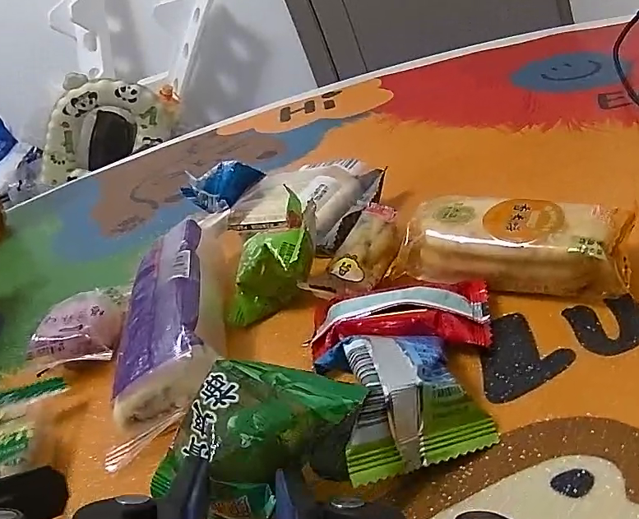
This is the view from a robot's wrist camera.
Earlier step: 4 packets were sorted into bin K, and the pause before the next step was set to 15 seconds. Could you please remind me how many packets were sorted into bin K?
4 packets

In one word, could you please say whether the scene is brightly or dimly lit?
Brightly

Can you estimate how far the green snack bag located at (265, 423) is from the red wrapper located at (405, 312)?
8.6 centimetres

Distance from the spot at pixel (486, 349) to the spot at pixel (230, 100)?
182.1 centimetres

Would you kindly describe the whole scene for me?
A variety of individually wrapped snacks is scattered across a brightly coloured surface with cartoon-style artwork and lettering. Behind it are a pale wall, a grey panel and a rounded object decorated with panda faces. Dark parts of what seems to be a gripper show along the bottom edge.

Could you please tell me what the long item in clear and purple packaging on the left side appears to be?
It appears to be a packaged bread or cake-like snack in a clear and purple wrapper.

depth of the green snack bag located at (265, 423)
14.0 centimetres

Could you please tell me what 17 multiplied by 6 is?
It is 102.

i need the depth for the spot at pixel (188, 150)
51.9 centimetres

